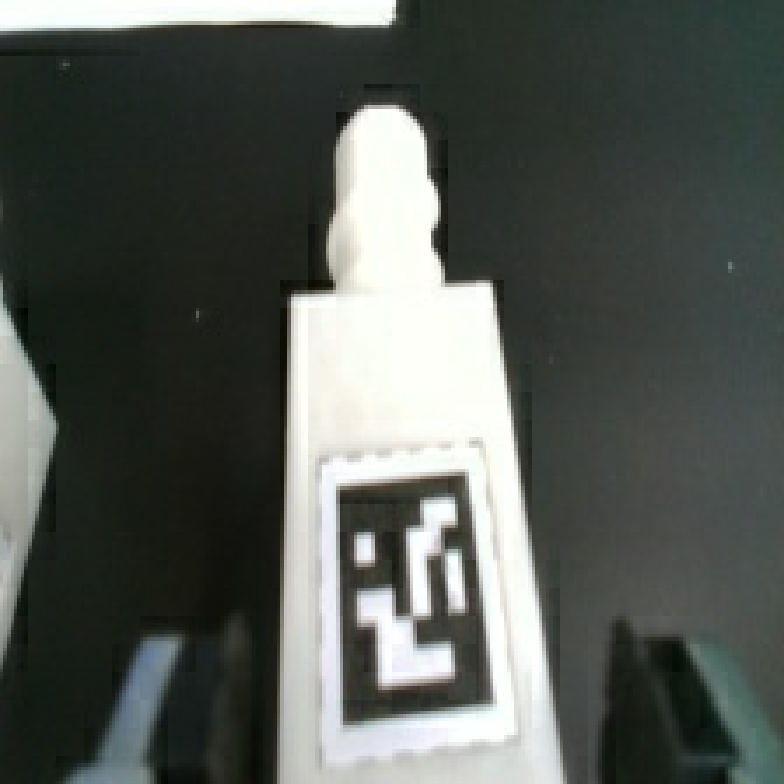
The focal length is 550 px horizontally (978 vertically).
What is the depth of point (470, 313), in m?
0.094
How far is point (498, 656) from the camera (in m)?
0.074
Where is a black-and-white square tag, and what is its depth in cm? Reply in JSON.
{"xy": [414, 656], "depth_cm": 7.3}
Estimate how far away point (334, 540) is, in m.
0.079
